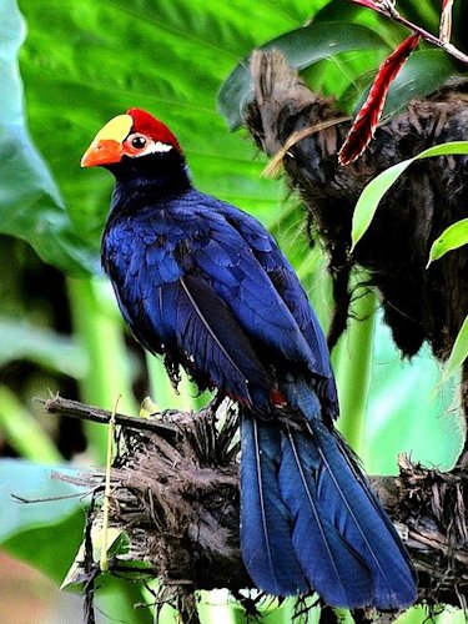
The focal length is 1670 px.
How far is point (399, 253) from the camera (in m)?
1.38
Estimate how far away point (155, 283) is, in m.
1.42
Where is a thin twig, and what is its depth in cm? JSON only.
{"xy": [105, 416], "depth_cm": 125.1}
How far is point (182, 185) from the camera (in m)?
1.67
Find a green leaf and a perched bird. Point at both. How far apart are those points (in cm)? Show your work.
Green leaf: at (297, 58), depth ≈ 144.5 cm
Perched bird: at (253, 363), depth ≈ 130.5 cm
Difference across the image ≈ 26.2 cm
Depth difference = 144.5 - 130.5 = 14.0 cm
Distance = √(difference across the image² + depth difference²) = √(26.2² + 14.0²) = 29.7 cm
